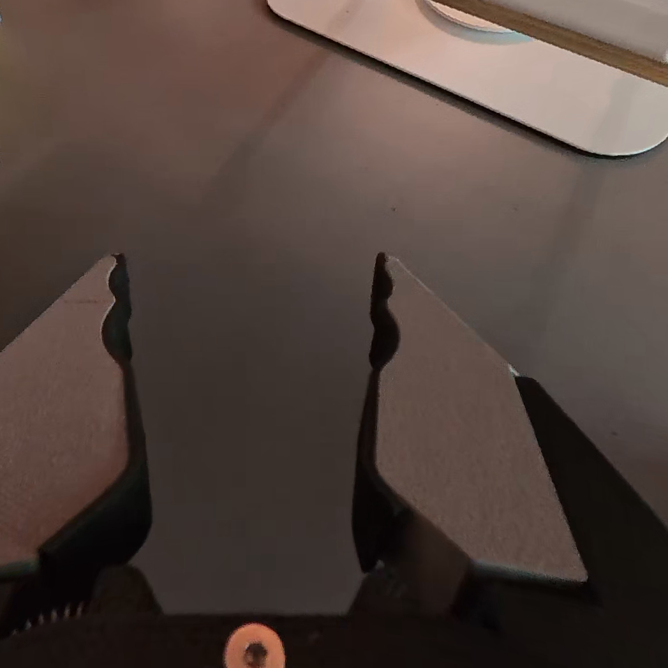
(1) Estimate depth: point <430, 51>.
Solution: roughly 274 millimeters
(2) How much distance separates the camera from point <272, 568>?
Solution: roughly 175 millimeters
(3) Is the gap between the camera and point <270, 527> smaller than 420 millimeters? Answer yes or no.
Solution: yes
(4) Please compute the straight-line distance between point <654, 277> and point <272, 568>.
Solution: roughly 187 millimeters
(5) Can you tell how far point <533, 298> is from the camera?
Solution: roughly 223 millimeters
(6) Range to point <654, 277>?
Solution: roughly 231 millimeters
